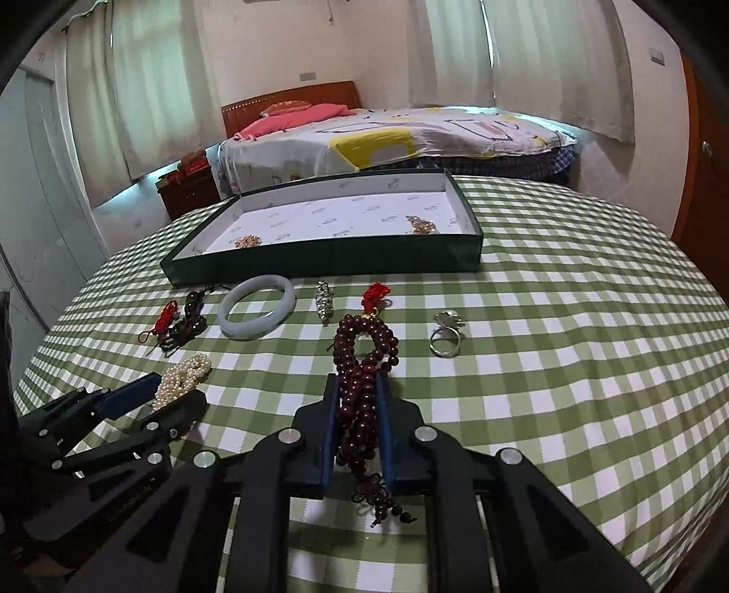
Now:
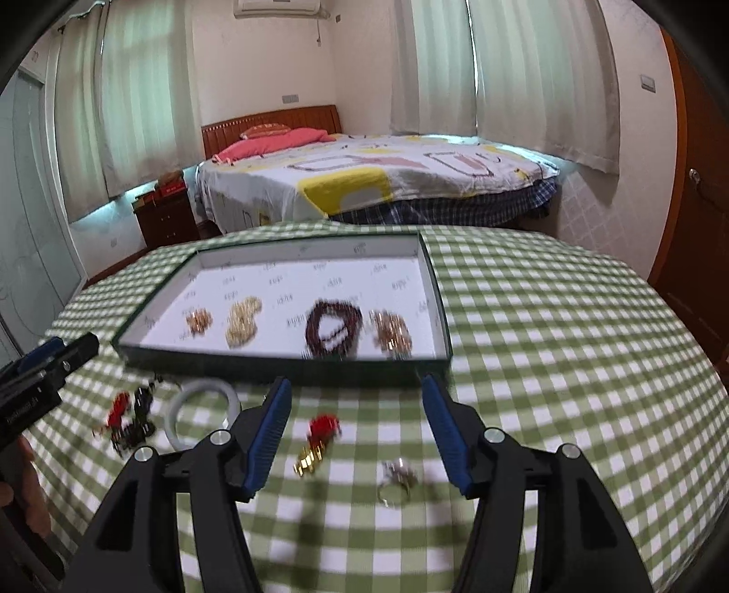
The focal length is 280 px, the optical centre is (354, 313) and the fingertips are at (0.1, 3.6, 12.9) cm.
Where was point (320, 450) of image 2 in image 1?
[375, 314]
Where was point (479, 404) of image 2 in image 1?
[510, 284]
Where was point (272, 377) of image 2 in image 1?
[324, 269]
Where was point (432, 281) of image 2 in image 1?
[461, 200]
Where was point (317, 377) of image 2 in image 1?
[366, 259]
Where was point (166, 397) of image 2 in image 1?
[218, 300]
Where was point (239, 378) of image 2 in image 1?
[293, 276]
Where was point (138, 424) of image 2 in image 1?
[188, 320]
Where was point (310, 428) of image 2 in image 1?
[363, 296]
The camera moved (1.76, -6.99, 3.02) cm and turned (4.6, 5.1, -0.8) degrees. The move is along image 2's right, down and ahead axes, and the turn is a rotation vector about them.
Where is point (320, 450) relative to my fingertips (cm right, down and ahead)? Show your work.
In image 1: (375, 314)
Lens distortion: too large to triangulate
Depth by eye ≈ 16.0 cm
Right of the camera ≈ -2.1 cm
Down from the camera ≈ 8.6 cm
Offset = (right, down, depth) - fingertips = (-2.1, 8.6, 16.0) - (0.1, 3.6, 12.9) = (-2.2, 5.0, 3.1) cm
Between the fingers? no
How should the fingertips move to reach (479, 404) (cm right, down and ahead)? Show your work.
In image 1: (510, 284)
Lens distortion: too large to triangulate
Depth by eye ≈ 17.8 cm
Right of the camera ≈ 8.9 cm
Down from the camera ≈ 6.5 cm
Offset = (right, down, depth) - fingertips = (8.9, 6.5, 17.8) - (0.1, 3.6, 12.9) = (8.8, 2.9, 4.9) cm
Between the fingers? no
